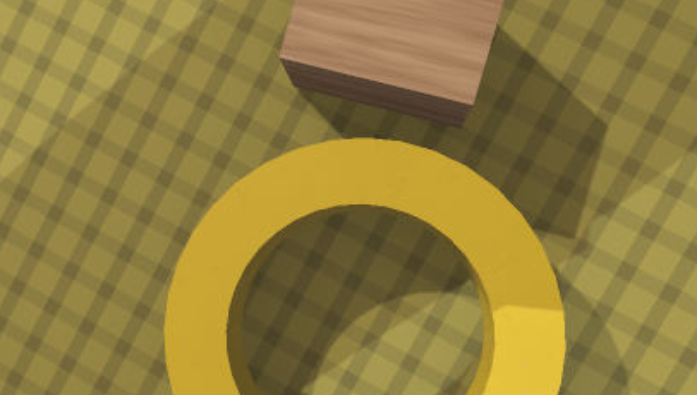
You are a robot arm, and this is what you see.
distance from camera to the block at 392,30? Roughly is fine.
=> ~21 cm
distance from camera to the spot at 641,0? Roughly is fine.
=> ~24 cm
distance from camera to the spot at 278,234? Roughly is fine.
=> ~22 cm
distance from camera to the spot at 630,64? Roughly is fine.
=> ~24 cm
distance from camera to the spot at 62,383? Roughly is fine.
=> ~24 cm
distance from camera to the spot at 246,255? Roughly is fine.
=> ~22 cm
